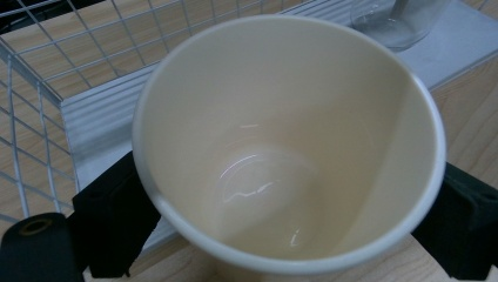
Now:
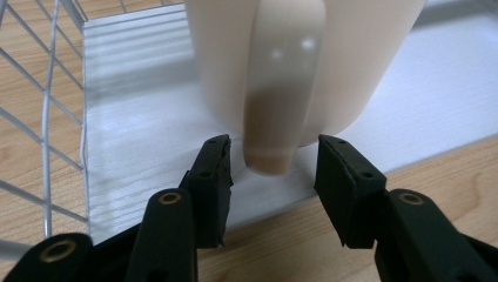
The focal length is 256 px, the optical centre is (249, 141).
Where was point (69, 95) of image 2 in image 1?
[60, 159]
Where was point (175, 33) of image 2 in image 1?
[130, 98]
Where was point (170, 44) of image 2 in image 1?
[128, 107]
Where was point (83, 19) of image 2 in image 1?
[60, 99]
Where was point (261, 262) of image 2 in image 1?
hidden
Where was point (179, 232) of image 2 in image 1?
on the gripper
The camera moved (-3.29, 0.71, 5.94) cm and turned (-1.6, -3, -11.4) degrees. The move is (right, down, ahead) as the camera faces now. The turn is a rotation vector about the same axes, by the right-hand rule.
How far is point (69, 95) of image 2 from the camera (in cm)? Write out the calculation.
In image 1: (60, 159)
Lens distortion: small
Without the rotation = (60, 159) rotated by (1.6, 3, 11.4) degrees = (81, 116)
Shift in y = 116 - 95 = 21 px
Pixels from centre = 116 - 141 = -25 px
Depth = (focal length * move down - pixels from centre * move ahead) / shift = (256 * 0.71 - (-25) * 5.94) / 21 = (181.76 - (-148.5)) / 21 = 330.26 / 21 = 15.7 cm
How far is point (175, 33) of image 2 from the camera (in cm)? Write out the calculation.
In image 1: (130, 98)
Lens distortion: small
Without the rotation = (130, 98) rotated by (1.6, 3, 11.4) degrees = (156, 71)
Shift in y = 71 - 33 = 38 px
Pixels from centre = 71 - 141 = -70 px
Depth = (focal length * move down - pixels from centre * move ahead) / shift = (256 * 0.71 - (-70) * 5.94) / 38 = (181.76 - (-415.8)) / 38 = 597.56 / 38 = 15.7 cm
